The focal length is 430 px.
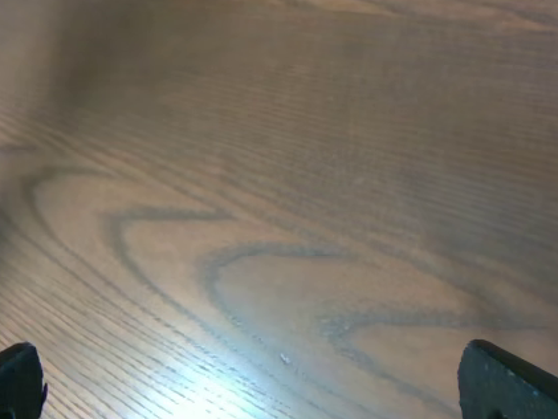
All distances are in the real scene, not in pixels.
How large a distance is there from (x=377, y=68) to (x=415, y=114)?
4.6cm

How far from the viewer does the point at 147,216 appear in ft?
1.077

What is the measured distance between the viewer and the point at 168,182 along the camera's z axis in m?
0.332

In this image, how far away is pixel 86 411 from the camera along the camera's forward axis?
0.961 feet

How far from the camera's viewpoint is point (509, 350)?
0.235m

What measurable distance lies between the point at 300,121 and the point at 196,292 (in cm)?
14.3

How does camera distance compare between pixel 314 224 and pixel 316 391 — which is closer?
pixel 316 391

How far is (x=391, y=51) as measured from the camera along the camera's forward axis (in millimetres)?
311

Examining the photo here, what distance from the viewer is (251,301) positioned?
28.4 cm

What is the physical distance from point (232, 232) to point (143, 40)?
0.699ft

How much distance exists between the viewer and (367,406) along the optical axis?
0.806 ft

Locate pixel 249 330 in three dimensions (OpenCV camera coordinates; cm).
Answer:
(-1.9, 7.9, 27.8)

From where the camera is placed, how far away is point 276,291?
0.923 ft

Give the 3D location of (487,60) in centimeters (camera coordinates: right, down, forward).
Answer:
(13.3, -9.6, 28.8)

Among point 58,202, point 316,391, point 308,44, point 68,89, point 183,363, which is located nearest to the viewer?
point 316,391

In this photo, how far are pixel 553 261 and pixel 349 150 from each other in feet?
0.437

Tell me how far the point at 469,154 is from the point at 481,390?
210mm

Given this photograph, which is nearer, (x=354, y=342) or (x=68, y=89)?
(x=354, y=342)

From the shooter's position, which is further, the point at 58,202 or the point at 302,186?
the point at 58,202

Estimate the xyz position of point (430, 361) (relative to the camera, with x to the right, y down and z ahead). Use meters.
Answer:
(0.084, 0.085, 0.244)

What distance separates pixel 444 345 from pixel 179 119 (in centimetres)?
25.0

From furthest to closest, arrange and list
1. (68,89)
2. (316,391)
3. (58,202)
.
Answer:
(68,89) > (58,202) > (316,391)

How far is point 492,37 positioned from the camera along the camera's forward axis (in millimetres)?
292
